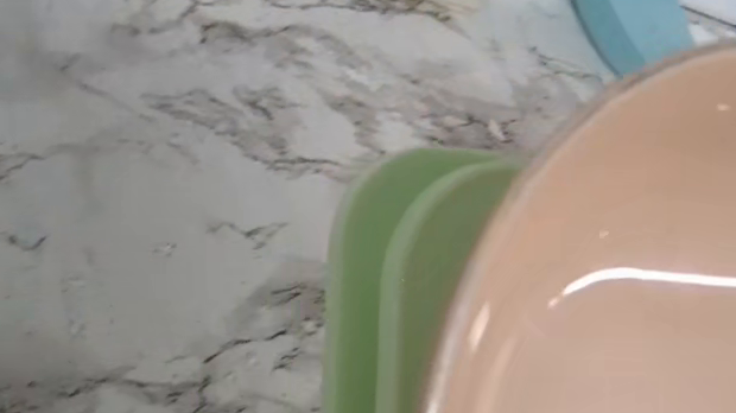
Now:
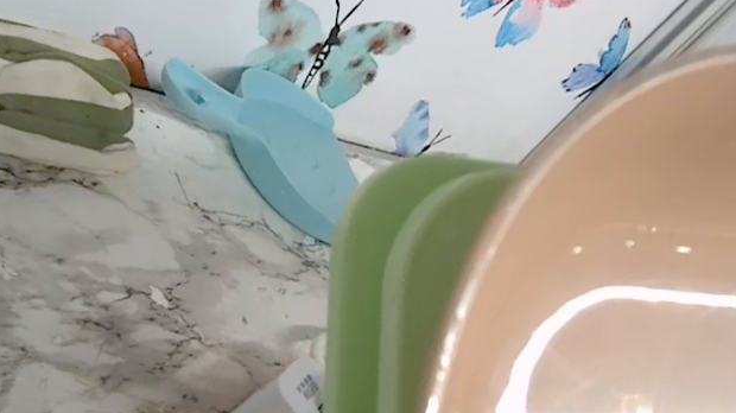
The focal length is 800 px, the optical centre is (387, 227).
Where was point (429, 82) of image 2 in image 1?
out of view
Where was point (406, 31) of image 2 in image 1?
out of view
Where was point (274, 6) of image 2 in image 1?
out of view
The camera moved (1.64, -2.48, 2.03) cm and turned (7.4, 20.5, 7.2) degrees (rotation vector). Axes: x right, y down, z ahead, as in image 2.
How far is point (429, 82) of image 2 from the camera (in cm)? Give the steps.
Match in image 1: out of view, so can't triangulate
Estimated depth: about 71.0 cm
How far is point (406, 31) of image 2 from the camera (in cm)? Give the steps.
Match in image 1: out of view, so can't triangulate
Estimated depth: about 64.5 cm
